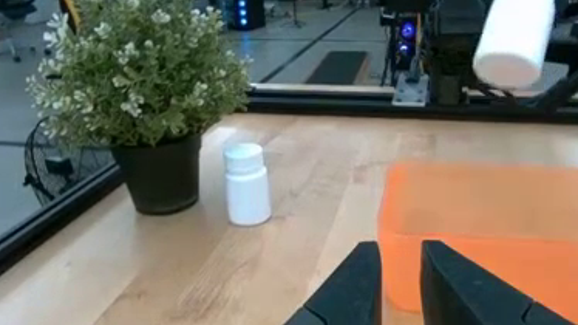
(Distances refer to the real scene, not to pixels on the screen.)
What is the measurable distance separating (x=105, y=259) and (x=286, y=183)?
0.641 ft

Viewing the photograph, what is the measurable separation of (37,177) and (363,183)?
1.537 metres

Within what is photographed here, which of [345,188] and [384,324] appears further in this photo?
[345,188]

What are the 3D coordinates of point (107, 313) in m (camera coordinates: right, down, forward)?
(-0.127, 0.107, 0.370)

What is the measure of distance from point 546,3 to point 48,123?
38.6 cm

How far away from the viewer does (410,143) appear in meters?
0.628

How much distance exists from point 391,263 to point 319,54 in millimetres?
3386

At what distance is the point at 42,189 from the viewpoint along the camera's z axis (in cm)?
176.3

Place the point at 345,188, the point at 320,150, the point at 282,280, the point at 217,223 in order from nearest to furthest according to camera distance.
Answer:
the point at 282,280
the point at 217,223
the point at 345,188
the point at 320,150

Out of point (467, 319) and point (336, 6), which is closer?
point (467, 319)

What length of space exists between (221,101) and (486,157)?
32.3cm

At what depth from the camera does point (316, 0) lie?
4368mm

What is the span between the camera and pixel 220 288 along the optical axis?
385 millimetres

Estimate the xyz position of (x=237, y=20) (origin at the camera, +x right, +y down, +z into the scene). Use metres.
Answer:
(-0.418, -1.188, 4.305)

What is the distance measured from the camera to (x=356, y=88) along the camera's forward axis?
0.794 meters

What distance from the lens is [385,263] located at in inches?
13.15

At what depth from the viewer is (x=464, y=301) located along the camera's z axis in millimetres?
73

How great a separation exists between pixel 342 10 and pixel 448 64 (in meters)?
3.978

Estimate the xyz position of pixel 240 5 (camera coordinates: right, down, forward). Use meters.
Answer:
(-0.388, -1.303, 4.252)

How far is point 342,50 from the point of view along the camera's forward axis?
3.674 meters

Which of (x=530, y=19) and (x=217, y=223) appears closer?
(x=530, y=19)

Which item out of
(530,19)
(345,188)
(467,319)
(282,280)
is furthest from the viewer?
(345,188)

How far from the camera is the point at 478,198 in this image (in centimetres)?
40.5
